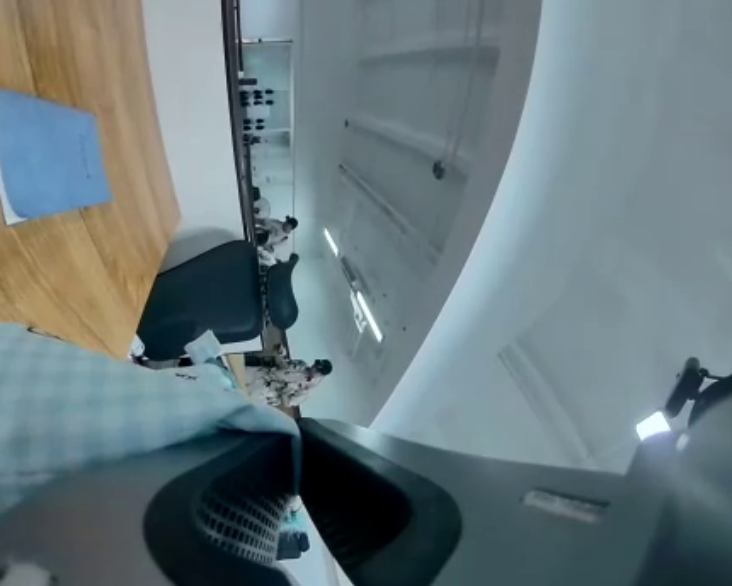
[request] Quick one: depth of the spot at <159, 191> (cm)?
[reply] 50.0 cm.
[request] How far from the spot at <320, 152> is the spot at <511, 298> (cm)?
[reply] 496.2 cm.
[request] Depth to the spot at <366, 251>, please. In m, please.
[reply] 5.143 m.
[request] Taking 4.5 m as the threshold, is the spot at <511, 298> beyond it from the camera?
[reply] No.
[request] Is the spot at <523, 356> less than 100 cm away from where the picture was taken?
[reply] No.
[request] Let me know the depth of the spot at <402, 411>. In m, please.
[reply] 3.178 m.
